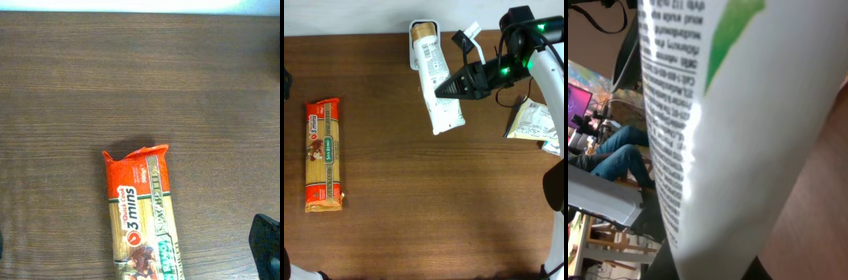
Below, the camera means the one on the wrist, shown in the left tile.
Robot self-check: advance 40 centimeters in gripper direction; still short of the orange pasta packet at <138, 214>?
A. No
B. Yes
A
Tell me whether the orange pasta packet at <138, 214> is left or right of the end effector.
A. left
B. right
B
